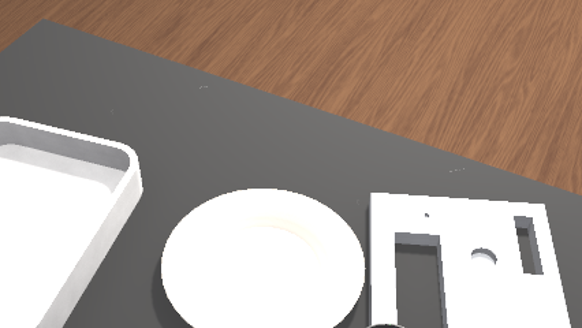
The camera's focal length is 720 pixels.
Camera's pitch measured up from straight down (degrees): 46
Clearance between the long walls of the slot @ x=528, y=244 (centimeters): 1.7
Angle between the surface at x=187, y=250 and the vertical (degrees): 75
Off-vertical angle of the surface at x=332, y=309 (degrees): 75
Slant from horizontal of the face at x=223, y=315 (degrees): 21
